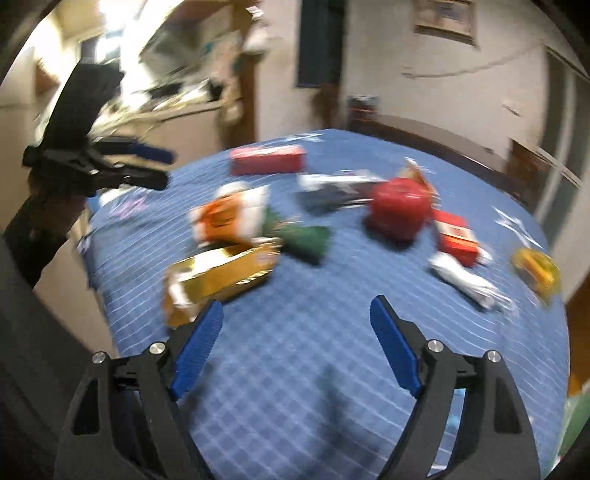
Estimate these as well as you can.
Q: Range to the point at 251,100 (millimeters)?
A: 1256
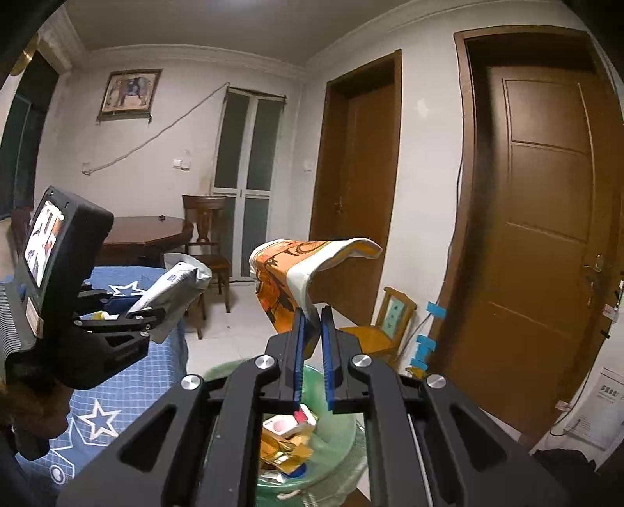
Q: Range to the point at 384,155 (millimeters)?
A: 1555
